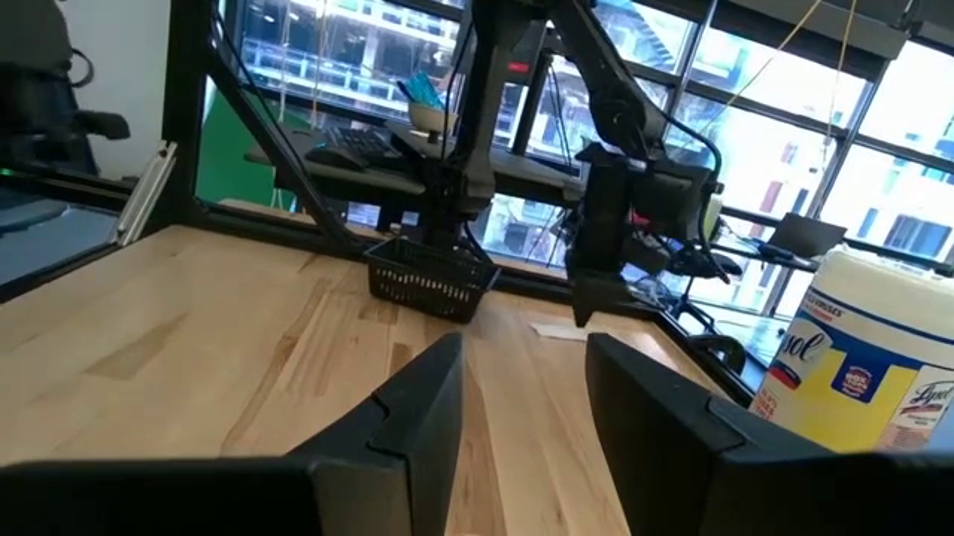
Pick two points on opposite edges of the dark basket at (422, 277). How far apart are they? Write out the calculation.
True size ≈ 14.2 cm
Edge pixels: (368, 259), (481, 296)
Size in pixels = √((481 − 368)² + (296 − 259)²) = 119 px
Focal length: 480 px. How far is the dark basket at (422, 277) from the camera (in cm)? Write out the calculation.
Depth = focal length × true size ÷ size in pixels = 480 × 14.2 ÷ 119 = 57.3 cm
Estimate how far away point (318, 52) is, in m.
3.295
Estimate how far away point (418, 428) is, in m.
0.064
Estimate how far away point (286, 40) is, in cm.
328.1
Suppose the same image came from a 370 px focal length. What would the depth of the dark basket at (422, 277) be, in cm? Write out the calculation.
Depth = focal length × true size ÷ size in pixels = 370 × 14.2 ÷ 119 = 44.2 cm
